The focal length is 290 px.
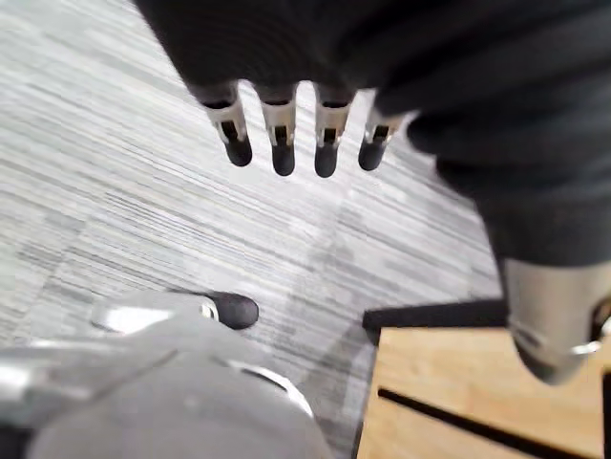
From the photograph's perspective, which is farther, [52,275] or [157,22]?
[52,275]

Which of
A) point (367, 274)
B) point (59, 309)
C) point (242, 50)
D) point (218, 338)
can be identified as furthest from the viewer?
point (367, 274)

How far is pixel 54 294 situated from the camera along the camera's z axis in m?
0.46

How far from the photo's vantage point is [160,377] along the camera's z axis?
131 millimetres

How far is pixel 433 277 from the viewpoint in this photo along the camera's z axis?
2.232 feet

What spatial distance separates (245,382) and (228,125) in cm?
13.0

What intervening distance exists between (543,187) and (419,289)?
0.63 meters

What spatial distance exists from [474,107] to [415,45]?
0.88 inches

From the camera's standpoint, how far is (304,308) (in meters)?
0.57

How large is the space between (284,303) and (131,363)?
43.5cm

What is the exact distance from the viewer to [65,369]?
12.0 centimetres

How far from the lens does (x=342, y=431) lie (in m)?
0.52

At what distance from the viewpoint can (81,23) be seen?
62.6 cm

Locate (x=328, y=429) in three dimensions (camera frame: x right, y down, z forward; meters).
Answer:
(0.027, 0.343, 0.519)

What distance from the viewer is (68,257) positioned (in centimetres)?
48.4

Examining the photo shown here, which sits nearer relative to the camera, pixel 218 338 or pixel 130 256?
pixel 218 338

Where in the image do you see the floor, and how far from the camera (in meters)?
[114, 192], 0.535 meters

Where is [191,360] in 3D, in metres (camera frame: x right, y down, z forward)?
(-0.066, 0.066, 0.157)
